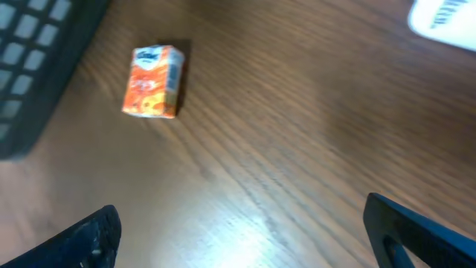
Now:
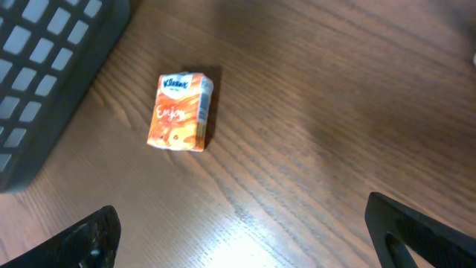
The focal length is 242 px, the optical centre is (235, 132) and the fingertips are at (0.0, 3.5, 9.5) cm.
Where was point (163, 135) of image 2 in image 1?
[136, 103]
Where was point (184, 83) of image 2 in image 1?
[154, 54]
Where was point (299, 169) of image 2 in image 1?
[255, 132]
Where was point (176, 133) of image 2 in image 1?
[147, 101]
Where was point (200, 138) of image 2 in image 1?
[169, 106]
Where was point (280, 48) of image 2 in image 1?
[243, 19]
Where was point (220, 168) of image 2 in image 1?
[188, 133]
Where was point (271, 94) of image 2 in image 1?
[233, 63]
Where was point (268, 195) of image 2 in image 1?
[228, 156]
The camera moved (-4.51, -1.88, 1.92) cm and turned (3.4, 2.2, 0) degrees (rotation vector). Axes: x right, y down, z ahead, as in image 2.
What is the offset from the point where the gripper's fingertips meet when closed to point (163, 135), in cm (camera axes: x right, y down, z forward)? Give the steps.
In image 1: (136, 103)
Lens distortion: small
Without the rotation = (136, 103) rotated by (-3.4, -2.2, 0) degrees = (126, 117)
Disparity in x = 126 - 163 = -37 px
Pixels from centre = 126 - 235 = -109 px
Depth = (focal length * move right - pixels from centre * move ahead) / disparity = (242 * (-4.51) - (-109) * 1.92) / (-37) = (-1091.42 - (-209.28)) / (-37) = -882.14 / (-37) = 23.8 cm
Right of the camera = (x - centre x) * depth / focal length = (163 - 235) * 23.8 / 242 = -7.1 cm
Down from the camera = (y - centre y) * depth / focal length = (135 - 132) * 23.8 / 242 = 0.3 cm
Offset = (right, down, depth) - fingertips = (-7.1, 0.3, 23.8) - (0.0, 3.5, 9.5) = (-7.1, -3.2, 14.3) cm
Would closing now pinch that exact spot? no
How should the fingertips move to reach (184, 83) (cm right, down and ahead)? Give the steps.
In image 1: (154, 54)
Lens distortion: small
Without the rotation = (154, 54) rotated by (-3.4, -2.2, 0) degrees = (145, 69)
Disparity in x = 145 - 184 = -39 px
Pixels from centre = 145 - 235 = -90 px
Depth = (focal length * move right - pixels from centre * move ahead) / disparity = (242 * (-4.51) - (-90) * 1.92) / (-39) = (-1091.42 - (-172.8)) / (-39) = -918.62 / (-39) = 23.6 cm
Right of the camera = (x - centre x) * depth / focal length = (184 - 235) * 23.6 / 242 = -5.0 cm
Down from the camera = (y - centre y) * depth / focal length = (83 - 132) * 23.6 / 242 = -4.8 cm
Offset = (right, down, depth) - fingertips = (-5.0, -4.8, 23.6) - (0.0, 3.5, 9.5) = (-5.0, -8.3, 14.1) cm
Would closing now pinch that exact spot? no
